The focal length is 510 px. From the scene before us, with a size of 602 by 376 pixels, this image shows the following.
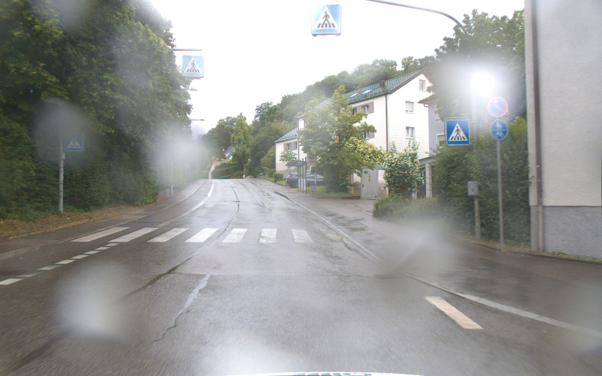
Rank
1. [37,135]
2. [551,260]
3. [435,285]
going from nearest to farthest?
[435,285] < [551,260] < [37,135]

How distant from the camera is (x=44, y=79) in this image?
607 inches

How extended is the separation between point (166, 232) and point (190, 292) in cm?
879

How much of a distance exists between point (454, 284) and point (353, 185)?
114 ft

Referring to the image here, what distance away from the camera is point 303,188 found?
45.2 metres

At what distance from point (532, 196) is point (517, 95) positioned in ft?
7.38

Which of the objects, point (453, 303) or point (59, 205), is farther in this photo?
point (59, 205)

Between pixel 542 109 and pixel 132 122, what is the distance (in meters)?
16.1

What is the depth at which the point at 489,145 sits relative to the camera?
1205 cm

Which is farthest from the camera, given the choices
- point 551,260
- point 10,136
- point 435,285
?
point 10,136

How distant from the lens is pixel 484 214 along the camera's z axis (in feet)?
40.4

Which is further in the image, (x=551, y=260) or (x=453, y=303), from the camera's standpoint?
(x=551, y=260)

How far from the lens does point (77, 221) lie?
17663mm

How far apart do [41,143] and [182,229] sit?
5513mm

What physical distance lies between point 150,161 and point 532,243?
23.7 m

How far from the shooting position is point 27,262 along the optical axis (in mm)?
9933

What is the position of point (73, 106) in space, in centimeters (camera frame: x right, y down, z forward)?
(-839, -271, 1827)

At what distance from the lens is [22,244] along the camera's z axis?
467 inches

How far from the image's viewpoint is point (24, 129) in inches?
582

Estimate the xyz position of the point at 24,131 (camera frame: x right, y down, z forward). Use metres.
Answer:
(-8.30, -1.50, 14.96)

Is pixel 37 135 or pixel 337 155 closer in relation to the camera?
pixel 37 135

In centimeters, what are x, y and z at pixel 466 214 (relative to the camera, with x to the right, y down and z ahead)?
(422, 74, 1331)

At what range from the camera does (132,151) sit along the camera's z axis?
25.6 meters
